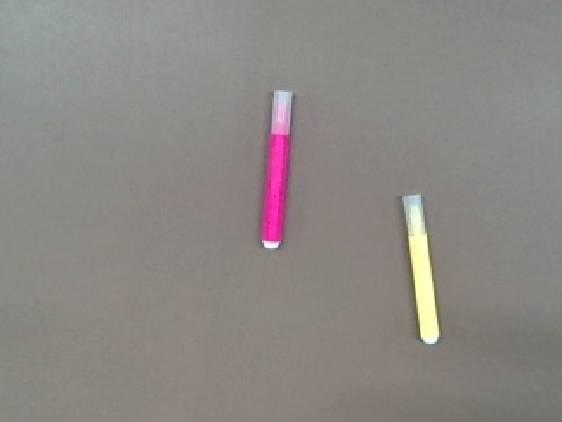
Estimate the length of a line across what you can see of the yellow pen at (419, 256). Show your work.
Real size ≈ 13.2 cm
Endpoints: (412, 195), (430, 343)
Size in the image = √((430 - 412)² + (343 - 195)²) = 149 px
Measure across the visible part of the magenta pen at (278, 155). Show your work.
Real size ≈ 13.3 cm
Endpoints: (271, 249), (283, 91)
Size in the image = √((283 - 271)² + (249 - 91)²) = 158 px
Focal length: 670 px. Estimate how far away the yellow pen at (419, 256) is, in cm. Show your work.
Depth = focal length · real size / size in the image = 670 · 13.2 / 149 = 59.4 cm
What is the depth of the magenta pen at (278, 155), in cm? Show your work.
Depth = focal length · real size / size in the image = 670 · 13.3 / 158 = 56.4 cm
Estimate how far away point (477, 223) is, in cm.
57.9
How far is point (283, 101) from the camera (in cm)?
55.9
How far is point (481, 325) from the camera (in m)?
0.598
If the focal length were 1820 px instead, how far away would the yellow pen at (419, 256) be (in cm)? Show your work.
Depth = focal length · real size / size in the image = 1820 · 13.2 / 149 = 161.2 cm
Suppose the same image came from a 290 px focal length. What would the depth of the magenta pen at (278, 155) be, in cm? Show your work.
Depth = focal length · real size / size in the image = 290 · 13.3 / 158 = 24.4 cm
